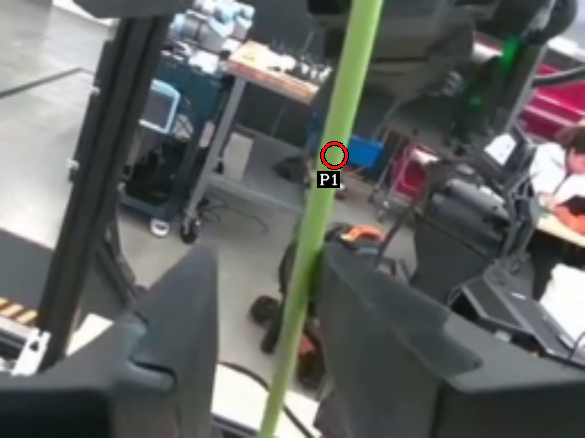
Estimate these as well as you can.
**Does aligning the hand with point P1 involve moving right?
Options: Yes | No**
Yes

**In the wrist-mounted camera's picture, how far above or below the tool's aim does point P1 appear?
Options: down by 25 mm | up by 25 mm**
up by 25 mm

